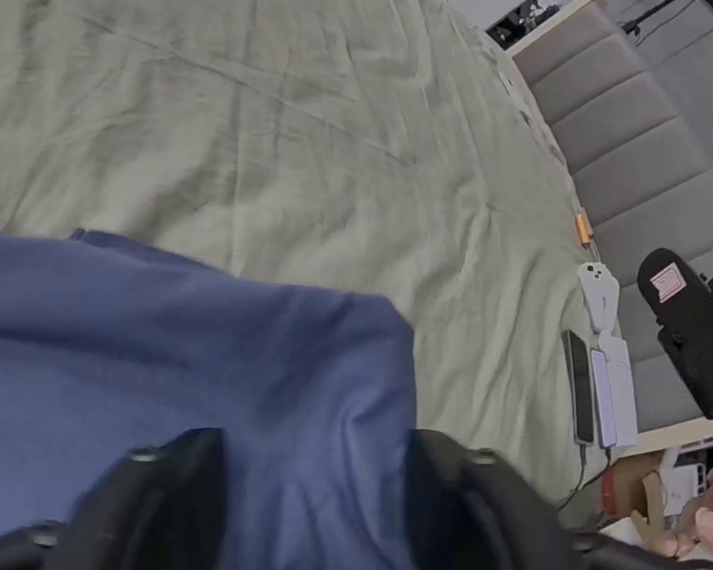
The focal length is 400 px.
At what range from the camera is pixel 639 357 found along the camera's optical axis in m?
0.736

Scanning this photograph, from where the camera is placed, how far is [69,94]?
0.178 m

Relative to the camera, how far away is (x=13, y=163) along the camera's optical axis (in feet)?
0.481

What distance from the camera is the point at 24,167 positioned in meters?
0.152

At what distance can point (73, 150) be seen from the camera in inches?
6.90

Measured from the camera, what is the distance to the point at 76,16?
18.5 cm

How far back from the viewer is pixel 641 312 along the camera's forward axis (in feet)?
2.487

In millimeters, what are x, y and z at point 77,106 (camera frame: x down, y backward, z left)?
(-102, -182, 161)

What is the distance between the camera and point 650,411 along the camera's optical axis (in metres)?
0.670

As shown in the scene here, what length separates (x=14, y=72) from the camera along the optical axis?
14.8cm
